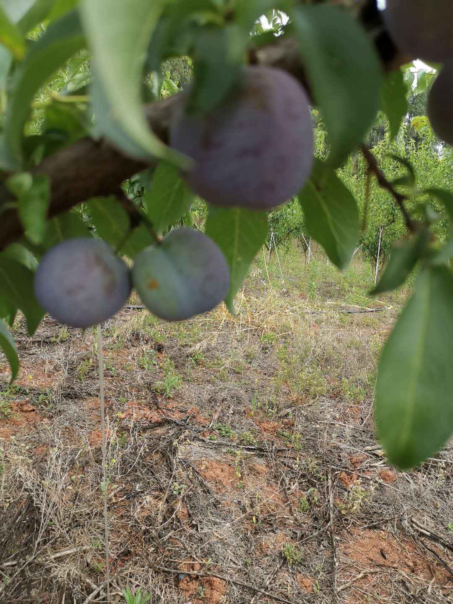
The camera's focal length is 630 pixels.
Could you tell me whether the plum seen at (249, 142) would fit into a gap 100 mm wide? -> yes
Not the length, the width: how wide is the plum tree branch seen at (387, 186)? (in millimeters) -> 4 mm
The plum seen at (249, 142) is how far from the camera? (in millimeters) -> 228 mm
